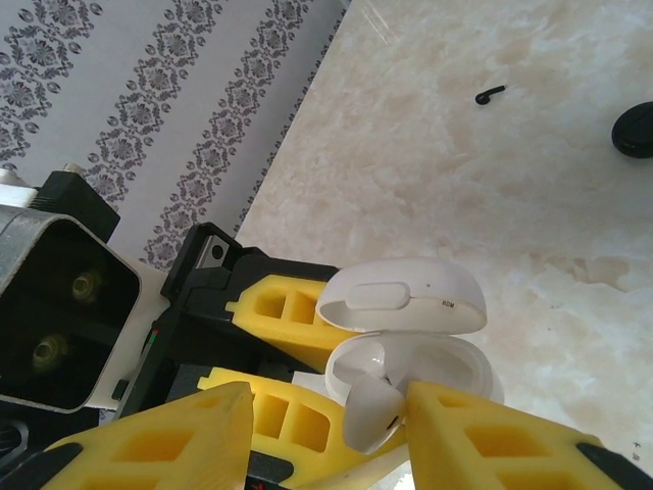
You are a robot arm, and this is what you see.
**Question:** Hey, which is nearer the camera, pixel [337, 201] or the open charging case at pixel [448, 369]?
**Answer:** the open charging case at pixel [448, 369]

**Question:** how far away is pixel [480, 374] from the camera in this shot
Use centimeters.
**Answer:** about 10.1cm

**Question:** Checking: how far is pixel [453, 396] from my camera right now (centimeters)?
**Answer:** about 8.1cm

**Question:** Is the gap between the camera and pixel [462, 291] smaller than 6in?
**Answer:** yes

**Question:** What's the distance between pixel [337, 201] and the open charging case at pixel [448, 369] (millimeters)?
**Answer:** about 472mm

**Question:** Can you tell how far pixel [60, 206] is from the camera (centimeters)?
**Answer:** about 11.0cm

